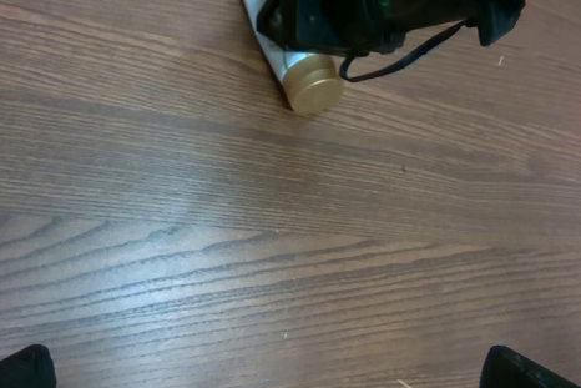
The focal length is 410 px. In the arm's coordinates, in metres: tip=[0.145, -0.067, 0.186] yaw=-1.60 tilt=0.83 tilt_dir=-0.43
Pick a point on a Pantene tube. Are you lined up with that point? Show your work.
Pantene tube: at (304, 70)
Spot straight below the gripper: (143, 353)
Error right in the image ≈ 0.098 m
Error up in the image ≈ 0.215 m
Image right, in the arm's axes = (cos(yaw), sin(yaw)) = (cos(-1.60), sin(-1.60)) = (-0.029, -1.000)
Image up, in the arm's axes = (-sin(yaw), cos(yaw)) = (1.000, -0.029)
Move = error right × image right + error up × image up = 0.098 × (-0.029, -1.000) + 0.215 × (1.000, -0.029) = (0.212, -0.104) m
Target = tip + move = (0.145, -0.067) + (0.212, -0.104) = (0.357, -0.171) m
Distance to move = √(0.212² + (-0.104)²) = 0.236 m
Lined up (within 0.02 m)? 0.236 ≥ 0.02, so no
